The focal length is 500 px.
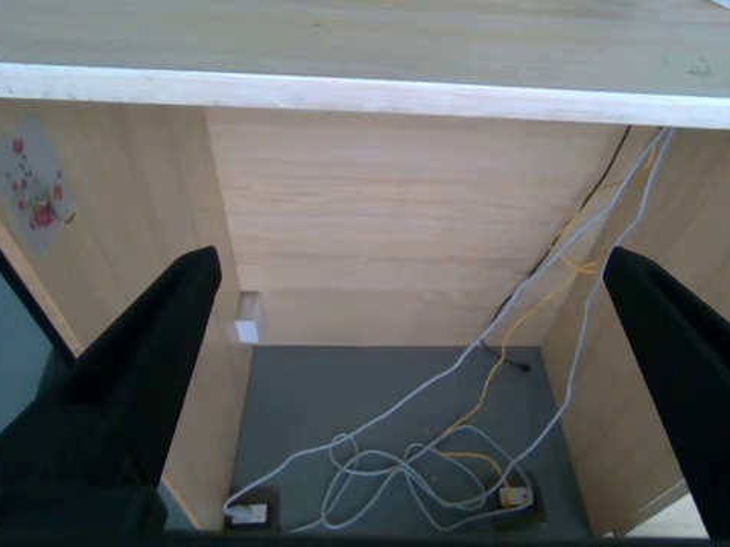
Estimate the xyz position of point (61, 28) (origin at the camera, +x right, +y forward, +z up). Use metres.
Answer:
(-0.162, 0.270, 0.131)

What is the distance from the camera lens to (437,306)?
1.203 metres

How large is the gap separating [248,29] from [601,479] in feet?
3.548

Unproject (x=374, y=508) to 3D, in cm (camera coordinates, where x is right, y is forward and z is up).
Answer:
(2.1, 106.5, -50.9)

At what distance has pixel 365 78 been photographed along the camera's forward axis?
0.242 meters

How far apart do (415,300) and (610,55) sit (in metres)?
0.915

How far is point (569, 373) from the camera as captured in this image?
1153 millimetres

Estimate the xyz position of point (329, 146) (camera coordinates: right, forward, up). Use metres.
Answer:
(-0.063, 0.885, 0.222)

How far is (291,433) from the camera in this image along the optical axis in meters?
1.165

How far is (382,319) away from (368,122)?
0.534m

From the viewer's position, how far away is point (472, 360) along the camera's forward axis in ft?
4.221

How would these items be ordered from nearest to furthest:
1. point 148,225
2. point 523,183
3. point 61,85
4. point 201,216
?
point 61,85, point 148,225, point 201,216, point 523,183

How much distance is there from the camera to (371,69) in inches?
9.83

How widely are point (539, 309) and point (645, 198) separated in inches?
16.06

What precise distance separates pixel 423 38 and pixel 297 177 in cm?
66.0

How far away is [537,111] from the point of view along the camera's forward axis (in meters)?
0.257

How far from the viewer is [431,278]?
1.132 m

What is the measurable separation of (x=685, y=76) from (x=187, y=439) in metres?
0.783

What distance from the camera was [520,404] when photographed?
1.216 metres

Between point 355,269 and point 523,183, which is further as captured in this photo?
point 355,269

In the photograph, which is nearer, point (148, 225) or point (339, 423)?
point (148, 225)

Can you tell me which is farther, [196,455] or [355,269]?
[355,269]

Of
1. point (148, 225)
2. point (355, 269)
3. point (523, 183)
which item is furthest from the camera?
point (355, 269)
